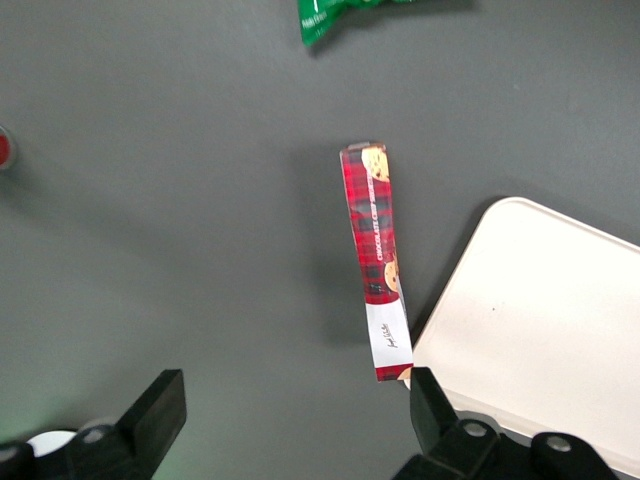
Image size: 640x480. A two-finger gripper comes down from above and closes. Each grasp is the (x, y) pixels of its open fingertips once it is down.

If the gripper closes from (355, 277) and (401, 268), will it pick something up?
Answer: Yes

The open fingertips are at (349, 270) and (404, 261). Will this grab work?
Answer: Yes

